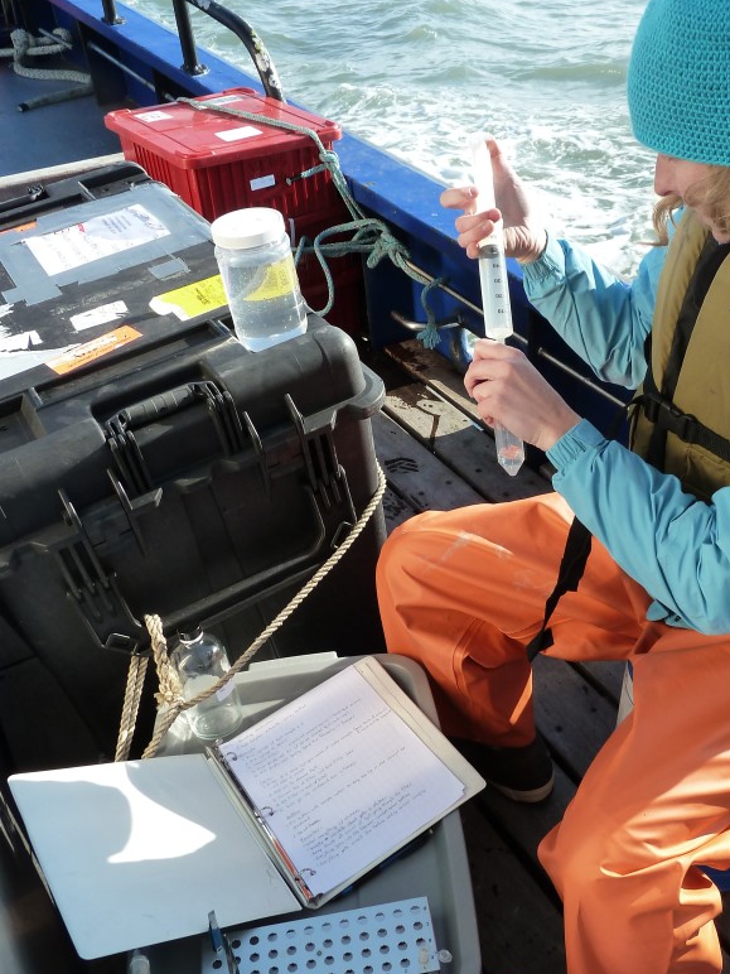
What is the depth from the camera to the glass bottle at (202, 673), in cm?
159.5
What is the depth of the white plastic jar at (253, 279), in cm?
153.6
